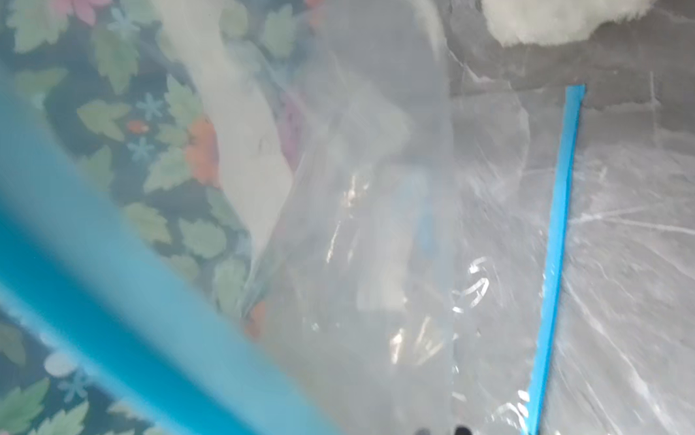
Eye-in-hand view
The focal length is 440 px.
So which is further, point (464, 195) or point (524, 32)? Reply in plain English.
I think point (464, 195).

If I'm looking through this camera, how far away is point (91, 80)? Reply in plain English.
69.2 centimetres.

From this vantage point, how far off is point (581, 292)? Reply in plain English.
It's about 27.7 centimetres away.

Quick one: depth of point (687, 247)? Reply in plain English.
Its depth is about 22.8 centimetres.

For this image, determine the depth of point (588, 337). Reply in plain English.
Its depth is about 27.0 centimetres.

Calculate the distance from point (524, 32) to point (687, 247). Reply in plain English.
I get 16.3 centimetres.

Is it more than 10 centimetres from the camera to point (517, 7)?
Yes.

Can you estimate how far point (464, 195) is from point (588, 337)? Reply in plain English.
Looks like 14.9 centimetres.

